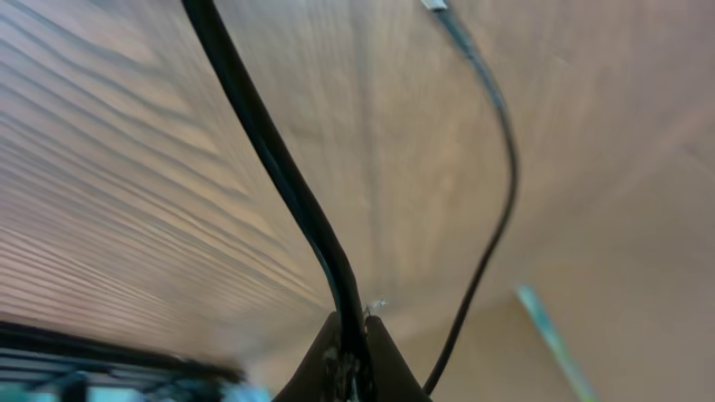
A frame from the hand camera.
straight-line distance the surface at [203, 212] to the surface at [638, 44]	13.2 inches
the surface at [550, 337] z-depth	40.7 inches
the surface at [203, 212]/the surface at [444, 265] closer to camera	the surface at [203, 212]
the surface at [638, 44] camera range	10.4 inches
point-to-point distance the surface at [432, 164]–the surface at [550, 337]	38.3 inches
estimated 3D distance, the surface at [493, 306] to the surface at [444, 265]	25.2 inches
